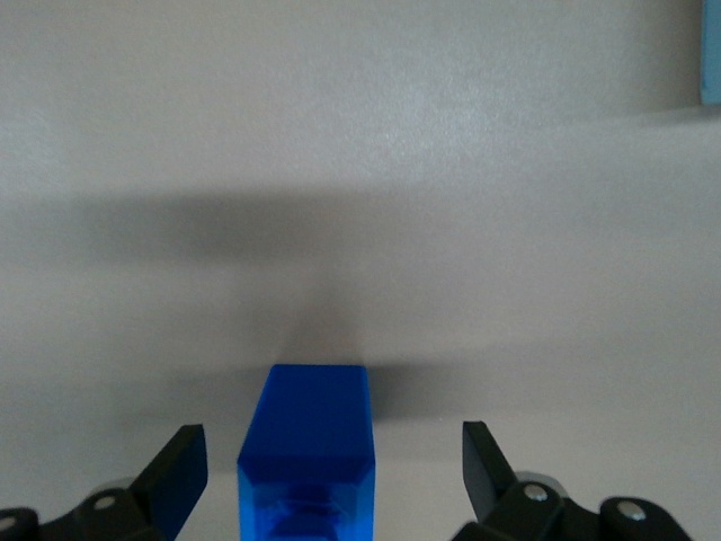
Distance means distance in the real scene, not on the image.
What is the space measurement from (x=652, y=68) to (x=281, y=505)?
22.4 centimetres

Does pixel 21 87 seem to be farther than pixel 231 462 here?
No

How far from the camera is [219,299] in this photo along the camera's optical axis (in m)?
0.198

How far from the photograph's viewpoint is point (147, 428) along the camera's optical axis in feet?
0.695

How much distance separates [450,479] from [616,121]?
19.0 cm

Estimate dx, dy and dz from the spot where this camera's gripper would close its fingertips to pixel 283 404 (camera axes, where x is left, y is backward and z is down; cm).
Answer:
(2.3, -1.8, 0.0)

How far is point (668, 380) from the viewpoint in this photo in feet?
0.714

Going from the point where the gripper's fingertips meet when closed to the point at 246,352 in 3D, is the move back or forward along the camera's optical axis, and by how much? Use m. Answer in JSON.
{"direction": "forward", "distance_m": 0.050}

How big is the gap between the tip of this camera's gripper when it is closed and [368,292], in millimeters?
64

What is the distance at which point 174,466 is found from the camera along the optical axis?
4.63 inches

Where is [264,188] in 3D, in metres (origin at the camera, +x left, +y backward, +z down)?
(0.044, -0.188, -0.036)

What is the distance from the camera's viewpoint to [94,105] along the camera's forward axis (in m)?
0.177

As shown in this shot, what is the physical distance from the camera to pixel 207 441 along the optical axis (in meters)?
0.215

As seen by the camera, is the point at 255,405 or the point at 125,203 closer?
the point at 125,203

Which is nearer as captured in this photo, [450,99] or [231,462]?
[450,99]

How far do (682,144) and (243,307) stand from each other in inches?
8.26

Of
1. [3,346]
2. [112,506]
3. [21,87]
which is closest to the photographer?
[112,506]

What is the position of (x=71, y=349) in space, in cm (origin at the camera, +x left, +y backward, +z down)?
(13.7, -20.1, 3.7)

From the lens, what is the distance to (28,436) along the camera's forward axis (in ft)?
0.689

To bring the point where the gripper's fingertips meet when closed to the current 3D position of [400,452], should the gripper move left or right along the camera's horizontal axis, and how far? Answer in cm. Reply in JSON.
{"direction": "right", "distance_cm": 2.8}

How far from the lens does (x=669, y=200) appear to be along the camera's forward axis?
19.7cm

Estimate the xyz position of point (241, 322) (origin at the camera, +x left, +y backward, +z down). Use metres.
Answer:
(0.057, -0.201, 0.024)

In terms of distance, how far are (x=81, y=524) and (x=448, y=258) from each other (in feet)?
0.515

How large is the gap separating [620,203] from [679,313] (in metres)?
0.065

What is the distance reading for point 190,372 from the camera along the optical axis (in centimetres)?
20.6

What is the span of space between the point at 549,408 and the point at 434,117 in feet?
0.502

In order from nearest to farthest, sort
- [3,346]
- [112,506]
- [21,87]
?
1. [112,506]
2. [21,87]
3. [3,346]
